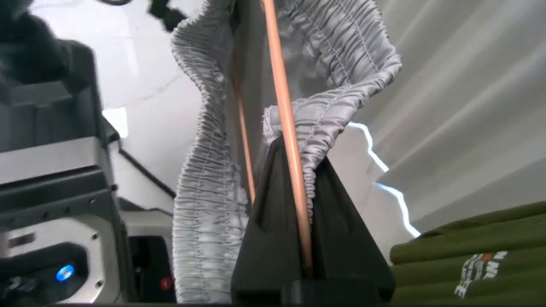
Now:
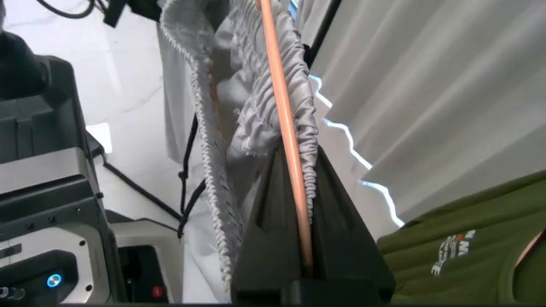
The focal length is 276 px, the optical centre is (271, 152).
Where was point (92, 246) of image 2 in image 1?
[105, 241]
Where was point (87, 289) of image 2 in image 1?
[97, 285]
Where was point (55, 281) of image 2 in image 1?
[65, 275]
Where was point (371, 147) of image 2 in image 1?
[390, 150]
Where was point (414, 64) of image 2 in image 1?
[442, 67]
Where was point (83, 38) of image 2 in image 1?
[105, 23]
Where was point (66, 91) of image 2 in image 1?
[87, 78]
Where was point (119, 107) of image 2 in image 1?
[136, 93]
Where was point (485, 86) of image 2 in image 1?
[521, 95]
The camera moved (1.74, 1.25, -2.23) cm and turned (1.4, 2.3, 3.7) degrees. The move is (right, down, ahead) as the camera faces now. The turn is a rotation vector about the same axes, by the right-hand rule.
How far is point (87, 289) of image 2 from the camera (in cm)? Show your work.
In image 1: (97, 285)
Lens distortion: small
Without the rotation = (97, 285) rotated by (-1.4, -2.3, -3.7) degrees = (88, 309)
Shift in y = 309 − 289 = 20 px
Pixels from centre = 309 − 152 = 157 px
Depth = (focal length × move down − pixels from centre × move ahead) ÷ shift = (276 × 1.25 − 157 × (-2.23)) ÷ 20 = (345 − (-350.11)) ÷ 20 = 695.11 ÷ 20 = 34.8 cm
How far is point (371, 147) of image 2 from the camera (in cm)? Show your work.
In image 1: (390, 150)
Lens distortion: small
Without the rotation = (390, 150) rotated by (-1.4, -2.3, -3.7) degrees = (377, 150)
Shift in x = 377 − 371 = 6 px, too small to triangulate
Estimated depth ≈ 146.6 cm
